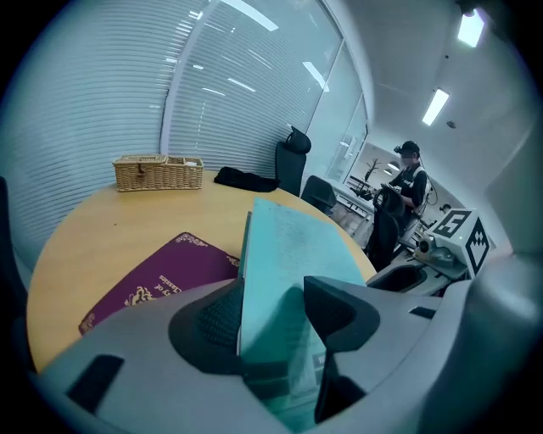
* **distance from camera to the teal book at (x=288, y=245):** 4.7 in
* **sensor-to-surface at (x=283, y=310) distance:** 3.3 in
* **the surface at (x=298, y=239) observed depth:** 5.1 in
